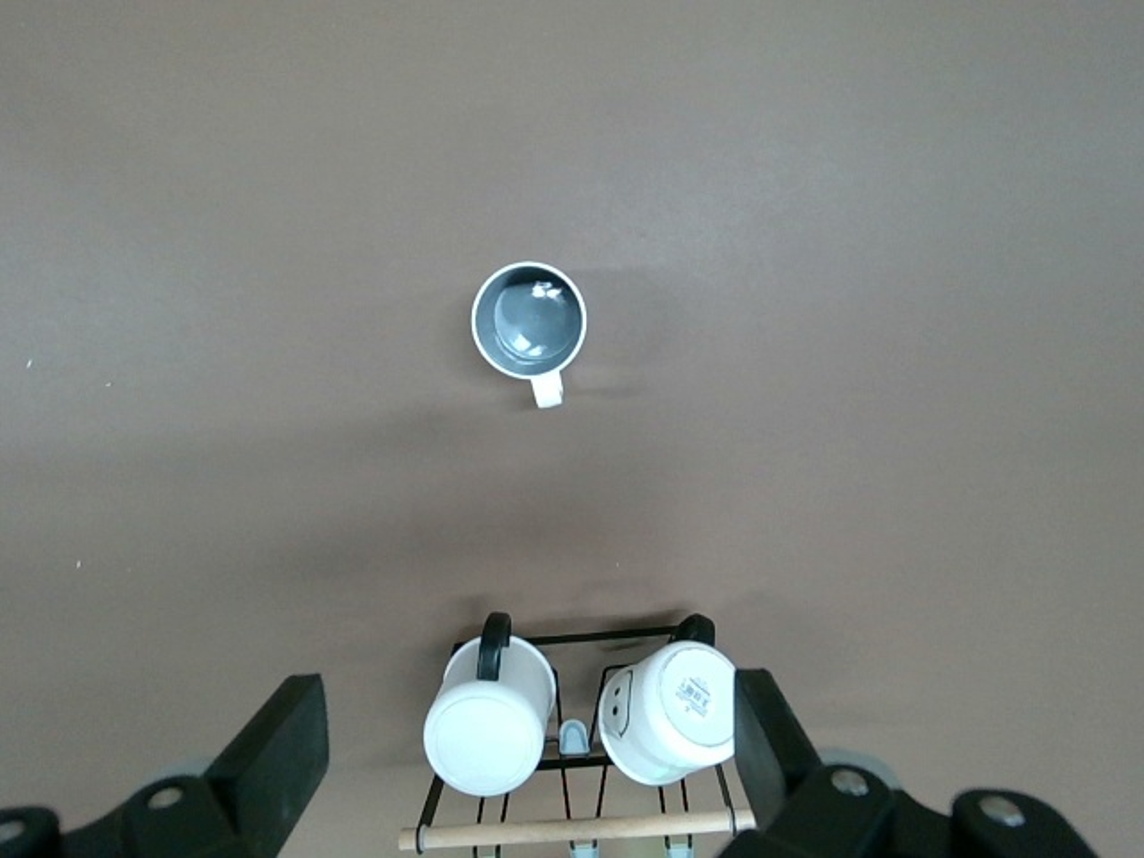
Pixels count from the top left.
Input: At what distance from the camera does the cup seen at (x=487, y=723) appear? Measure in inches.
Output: 19.0
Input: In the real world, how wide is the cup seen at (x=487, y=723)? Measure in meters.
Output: 0.078
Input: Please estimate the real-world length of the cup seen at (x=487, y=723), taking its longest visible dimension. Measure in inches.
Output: 4.6
